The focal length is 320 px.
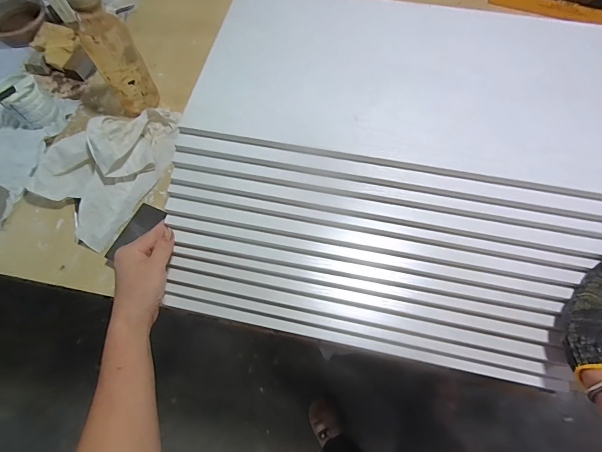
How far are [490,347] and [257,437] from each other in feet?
3.48

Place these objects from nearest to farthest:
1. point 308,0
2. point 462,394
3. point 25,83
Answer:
point 308,0 → point 25,83 → point 462,394

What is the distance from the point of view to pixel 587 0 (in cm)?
64.4

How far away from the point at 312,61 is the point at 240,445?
50.37 inches

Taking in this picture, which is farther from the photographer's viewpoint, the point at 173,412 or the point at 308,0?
the point at 173,412

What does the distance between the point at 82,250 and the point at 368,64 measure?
50.6cm

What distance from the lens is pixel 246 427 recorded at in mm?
1198

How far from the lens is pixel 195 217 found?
42.9 centimetres

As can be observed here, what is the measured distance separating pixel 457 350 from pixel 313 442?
97.0 centimetres

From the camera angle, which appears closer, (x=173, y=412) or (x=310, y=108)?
(x=310, y=108)

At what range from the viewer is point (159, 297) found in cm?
38.7

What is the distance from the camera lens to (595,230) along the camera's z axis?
36.5cm

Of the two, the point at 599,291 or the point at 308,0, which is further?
the point at 308,0

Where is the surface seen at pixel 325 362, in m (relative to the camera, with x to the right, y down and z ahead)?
(0.096, 0.524, 1.239)

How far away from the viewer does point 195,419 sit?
46.98 inches

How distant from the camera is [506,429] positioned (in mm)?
1087

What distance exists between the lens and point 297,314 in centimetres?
44.8

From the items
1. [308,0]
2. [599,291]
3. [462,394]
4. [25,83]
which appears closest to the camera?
[599,291]

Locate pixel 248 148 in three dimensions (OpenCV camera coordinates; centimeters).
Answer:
(-6.5, -9.7, 40.4)

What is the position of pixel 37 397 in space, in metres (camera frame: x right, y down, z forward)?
(-0.983, 0.639, 1.230)

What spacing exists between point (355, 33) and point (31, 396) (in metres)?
1.60

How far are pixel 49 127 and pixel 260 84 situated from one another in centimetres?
45.0

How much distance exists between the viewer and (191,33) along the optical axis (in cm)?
68.7
